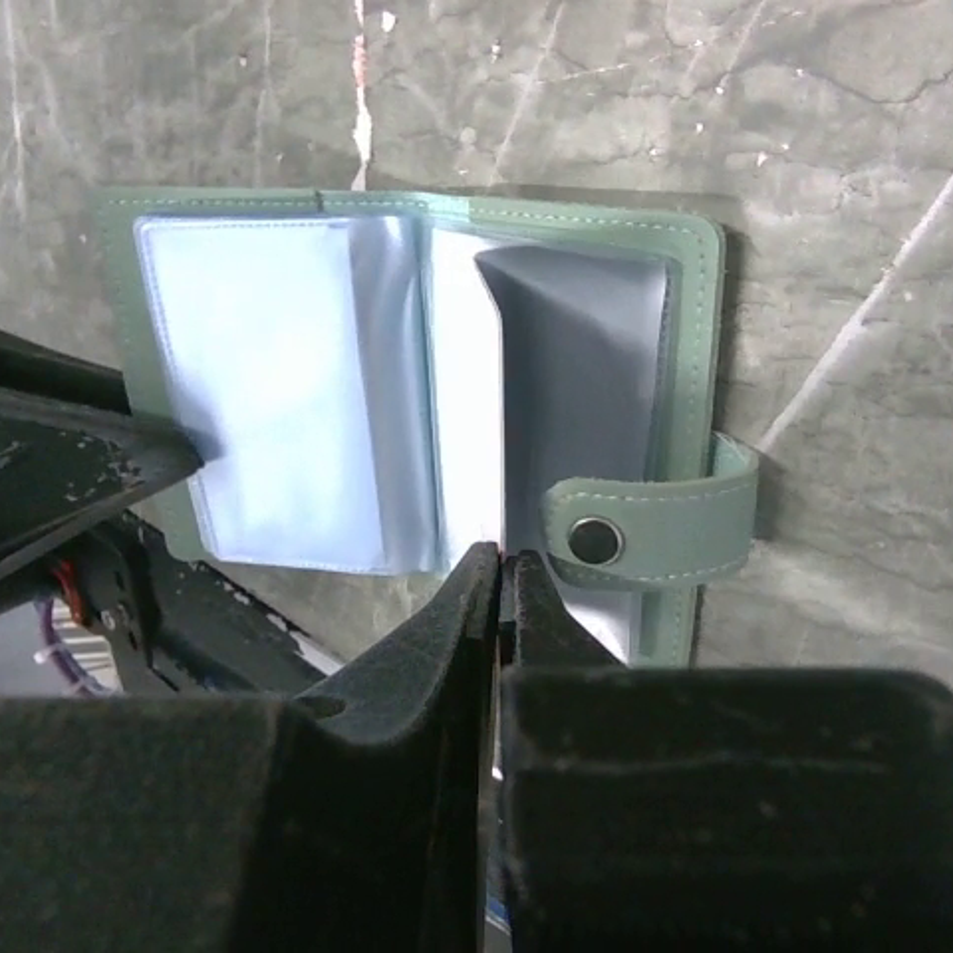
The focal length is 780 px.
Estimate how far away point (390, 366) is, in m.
0.18
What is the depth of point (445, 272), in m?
0.17
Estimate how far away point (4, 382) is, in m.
0.21
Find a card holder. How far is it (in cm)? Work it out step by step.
Location: (406, 378)
Edges: (410, 570), (439, 196)
Size in the image = √((439 − 410)² + (570 − 196)²) = 375 px
Real size ≈ 9.5 cm
Depth = focal length × real size / size in the image = 780 × 9.5 / 375 = 19.8 cm
